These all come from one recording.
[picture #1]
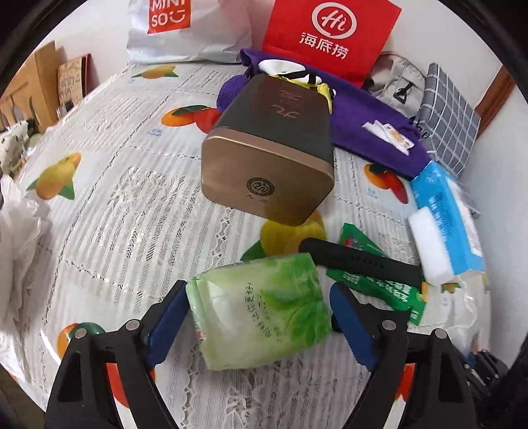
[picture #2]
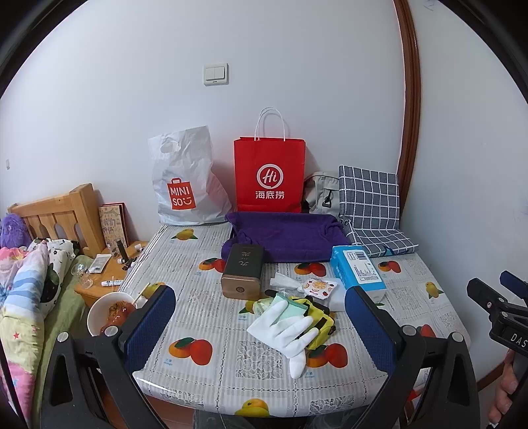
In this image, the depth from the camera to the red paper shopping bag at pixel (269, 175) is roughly 63.9 centimeters.
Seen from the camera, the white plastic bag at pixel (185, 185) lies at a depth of 55.7 centimeters.
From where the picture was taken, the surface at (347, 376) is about 25.9 centimeters away.
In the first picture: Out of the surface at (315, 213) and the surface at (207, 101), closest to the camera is the surface at (315, 213).
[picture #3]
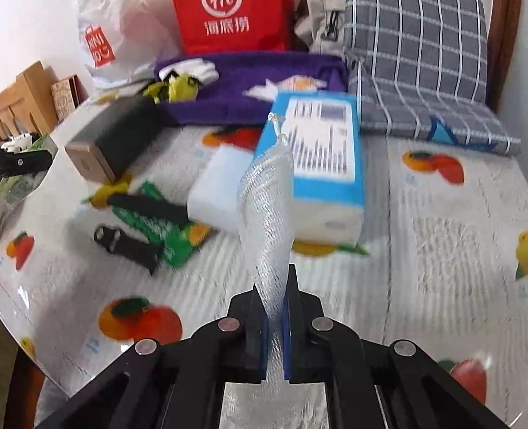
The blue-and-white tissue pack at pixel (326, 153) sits 20.0 centimeters from the camera.
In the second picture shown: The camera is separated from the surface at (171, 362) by 27.6 centimeters.
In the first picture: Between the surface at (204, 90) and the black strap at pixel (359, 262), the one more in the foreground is the black strap at pixel (359, 262).
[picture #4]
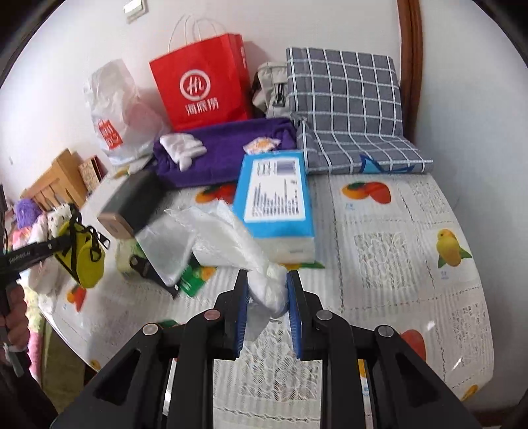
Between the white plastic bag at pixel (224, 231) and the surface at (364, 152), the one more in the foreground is the white plastic bag at pixel (224, 231).
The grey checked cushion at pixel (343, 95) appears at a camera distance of 35.1 centimeters.
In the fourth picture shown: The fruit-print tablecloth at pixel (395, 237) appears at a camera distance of 23.3 centimeters.
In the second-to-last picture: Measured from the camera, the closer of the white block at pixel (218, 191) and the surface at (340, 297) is the surface at (340, 297).
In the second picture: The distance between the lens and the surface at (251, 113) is 64.0 centimeters.
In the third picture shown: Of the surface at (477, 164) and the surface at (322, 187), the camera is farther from the surface at (477, 164).
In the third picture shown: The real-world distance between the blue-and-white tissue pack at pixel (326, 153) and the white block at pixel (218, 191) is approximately 9.3 centimeters.
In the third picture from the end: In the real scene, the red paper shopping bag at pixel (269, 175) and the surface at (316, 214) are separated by 21.9 centimeters, point to point.
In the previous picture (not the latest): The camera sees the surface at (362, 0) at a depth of 29.0 centimeters.
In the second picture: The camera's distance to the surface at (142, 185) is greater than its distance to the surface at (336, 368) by 47.7 centimeters.
